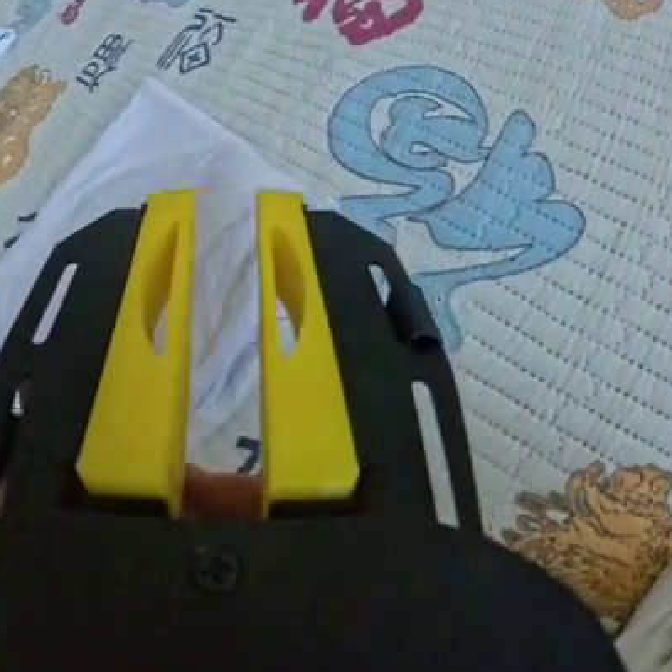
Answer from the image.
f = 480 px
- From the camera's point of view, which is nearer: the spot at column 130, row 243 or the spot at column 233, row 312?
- the spot at column 130, row 243
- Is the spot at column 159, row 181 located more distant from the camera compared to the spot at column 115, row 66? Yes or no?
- no
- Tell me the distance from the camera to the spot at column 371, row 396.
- about 7.8 centimeters
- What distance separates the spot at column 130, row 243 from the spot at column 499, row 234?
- about 17.1 centimeters
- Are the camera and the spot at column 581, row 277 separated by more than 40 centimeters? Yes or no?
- no
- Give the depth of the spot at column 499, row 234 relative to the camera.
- about 21.1 centimeters
